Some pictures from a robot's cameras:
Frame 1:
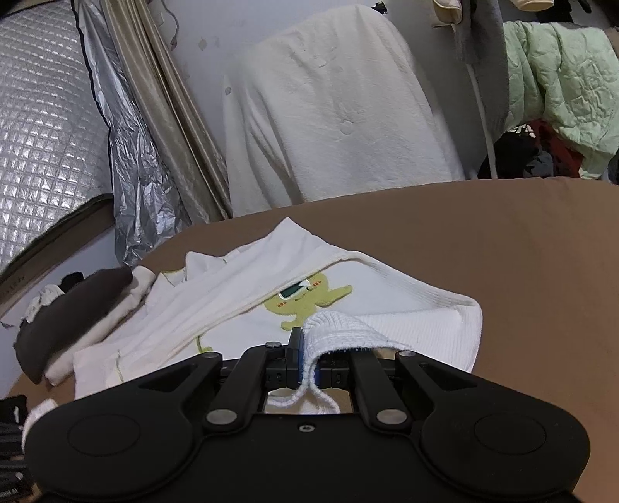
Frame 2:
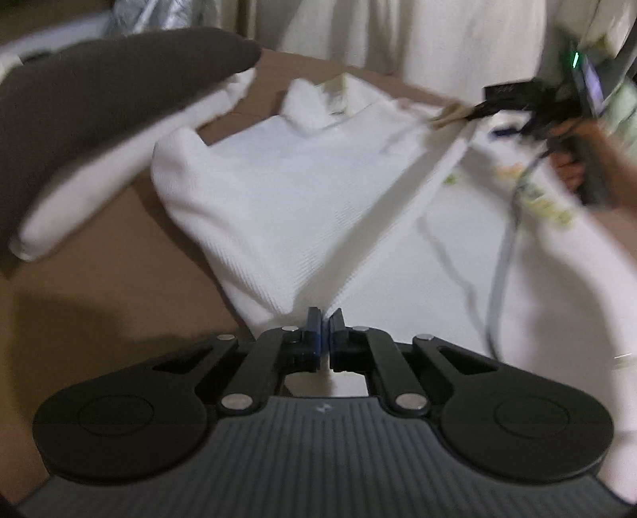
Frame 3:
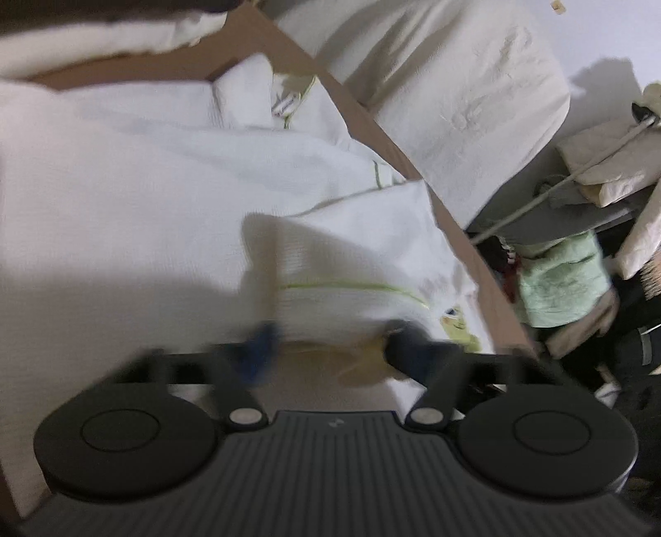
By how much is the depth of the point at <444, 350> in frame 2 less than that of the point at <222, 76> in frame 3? 160 millimeters
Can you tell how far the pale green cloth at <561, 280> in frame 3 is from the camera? 1178 millimeters
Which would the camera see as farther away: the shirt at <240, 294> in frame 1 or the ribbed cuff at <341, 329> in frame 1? The shirt
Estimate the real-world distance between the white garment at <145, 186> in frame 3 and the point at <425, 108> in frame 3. 732 millimeters
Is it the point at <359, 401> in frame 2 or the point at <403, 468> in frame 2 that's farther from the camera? The point at <359, 401> in frame 2
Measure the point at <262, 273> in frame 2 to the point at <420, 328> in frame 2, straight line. 116 millimeters
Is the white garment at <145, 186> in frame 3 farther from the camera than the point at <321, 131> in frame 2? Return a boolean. False
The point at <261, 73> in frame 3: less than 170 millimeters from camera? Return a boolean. False
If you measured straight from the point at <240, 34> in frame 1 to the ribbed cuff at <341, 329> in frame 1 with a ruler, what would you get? 1672 millimeters
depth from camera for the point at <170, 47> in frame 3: 221 millimeters
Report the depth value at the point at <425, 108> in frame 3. 694 millimeters
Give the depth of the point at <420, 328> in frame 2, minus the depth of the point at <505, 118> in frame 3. -532 millimeters
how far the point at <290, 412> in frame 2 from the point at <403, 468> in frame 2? 29 millimeters
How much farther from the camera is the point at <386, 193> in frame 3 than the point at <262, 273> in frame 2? 215 millimeters
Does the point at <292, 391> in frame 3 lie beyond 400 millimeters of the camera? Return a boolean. False
